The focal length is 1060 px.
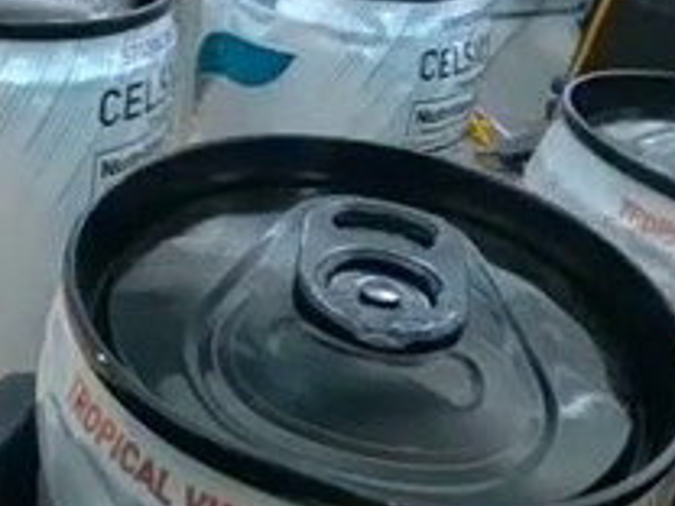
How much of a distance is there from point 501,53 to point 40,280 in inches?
143.69

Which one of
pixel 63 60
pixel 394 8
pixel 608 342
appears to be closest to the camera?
pixel 608 342

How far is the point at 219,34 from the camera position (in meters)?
0.193

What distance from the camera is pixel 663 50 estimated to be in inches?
87.33

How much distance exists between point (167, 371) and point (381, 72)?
0.119m

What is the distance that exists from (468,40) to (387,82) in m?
0.022

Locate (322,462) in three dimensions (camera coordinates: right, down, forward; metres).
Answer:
(-0.001, 0.015, 0.076)

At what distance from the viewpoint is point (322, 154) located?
0.351 feet

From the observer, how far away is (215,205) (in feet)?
0.330

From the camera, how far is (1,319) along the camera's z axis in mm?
161

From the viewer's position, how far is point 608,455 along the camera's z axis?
0.280 ft

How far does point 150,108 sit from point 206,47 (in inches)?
1.58

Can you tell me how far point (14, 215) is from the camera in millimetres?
152

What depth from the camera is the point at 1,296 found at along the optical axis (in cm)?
15.9

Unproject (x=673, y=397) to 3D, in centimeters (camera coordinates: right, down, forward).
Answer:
(2.8, 1.2, 9.1)

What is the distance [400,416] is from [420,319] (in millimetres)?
11

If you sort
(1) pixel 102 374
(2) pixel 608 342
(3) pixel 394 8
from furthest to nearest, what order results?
(3) pixel 394 8, (2) pixel 608 342, (1) pixel 102 374

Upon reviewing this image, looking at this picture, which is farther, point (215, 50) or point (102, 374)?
point (215, 50)

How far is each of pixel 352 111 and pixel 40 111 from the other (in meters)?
0.064

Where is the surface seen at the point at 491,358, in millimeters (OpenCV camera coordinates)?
(13, 9, 90)

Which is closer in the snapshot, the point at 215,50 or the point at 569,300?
the point at 569,300

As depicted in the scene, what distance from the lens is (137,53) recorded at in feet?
0.504

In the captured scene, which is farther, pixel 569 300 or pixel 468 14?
pixel 468 14
